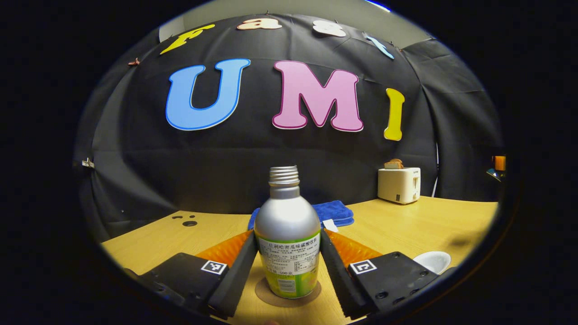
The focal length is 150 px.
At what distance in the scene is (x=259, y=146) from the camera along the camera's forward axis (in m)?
0.477

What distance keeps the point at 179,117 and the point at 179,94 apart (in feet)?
0.395

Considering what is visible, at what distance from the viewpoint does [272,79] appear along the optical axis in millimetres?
439

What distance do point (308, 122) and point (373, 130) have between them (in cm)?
31.5

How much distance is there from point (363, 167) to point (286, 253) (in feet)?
1.897

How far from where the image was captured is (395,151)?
58.9cm

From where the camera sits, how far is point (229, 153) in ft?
1.517

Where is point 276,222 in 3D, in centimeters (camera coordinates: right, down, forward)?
(-1.0, 5.0, 10.2)

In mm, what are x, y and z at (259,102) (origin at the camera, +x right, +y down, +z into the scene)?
(-104, -248, 448)

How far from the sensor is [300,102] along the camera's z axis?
18.58 inches

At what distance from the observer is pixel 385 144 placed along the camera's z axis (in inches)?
22.56

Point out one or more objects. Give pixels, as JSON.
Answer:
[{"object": "silver water bottle", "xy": [287, 225]}, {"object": "round brown coaster", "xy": [271, 295]}, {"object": "white teacup", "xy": [432, 261]}]

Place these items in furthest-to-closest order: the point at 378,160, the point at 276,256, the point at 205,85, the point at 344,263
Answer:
1. the point at 378,160
2. the point at 205,85
3. the point at 276,256
4. the point at 344,263

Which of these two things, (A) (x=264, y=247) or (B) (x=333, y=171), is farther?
(B) (x=333, y=171)

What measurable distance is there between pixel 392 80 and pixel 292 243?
0.975 meters

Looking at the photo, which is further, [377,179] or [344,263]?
[377,179]

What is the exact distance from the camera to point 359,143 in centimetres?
54.6

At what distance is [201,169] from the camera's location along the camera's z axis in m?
0.456
